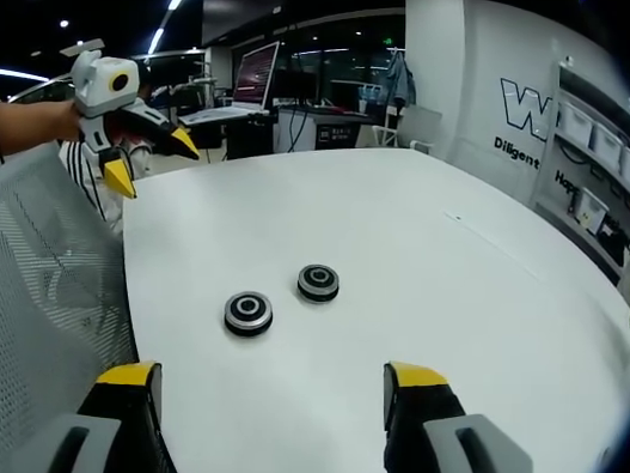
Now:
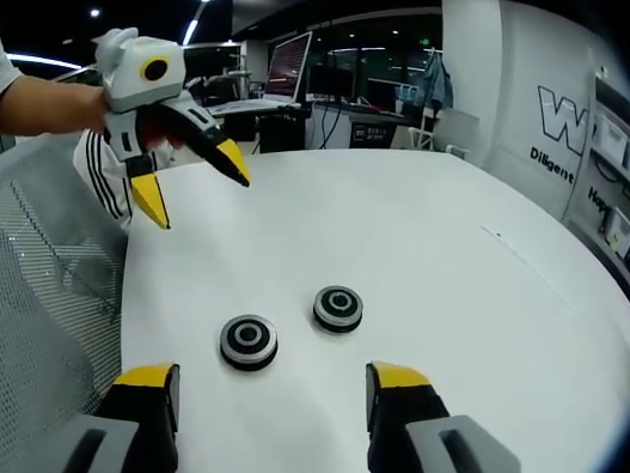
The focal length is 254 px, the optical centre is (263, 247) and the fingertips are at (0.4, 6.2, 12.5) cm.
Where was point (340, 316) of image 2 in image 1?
[320, 287]
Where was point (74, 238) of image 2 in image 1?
[76, 246]
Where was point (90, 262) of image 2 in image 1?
[91, 268]
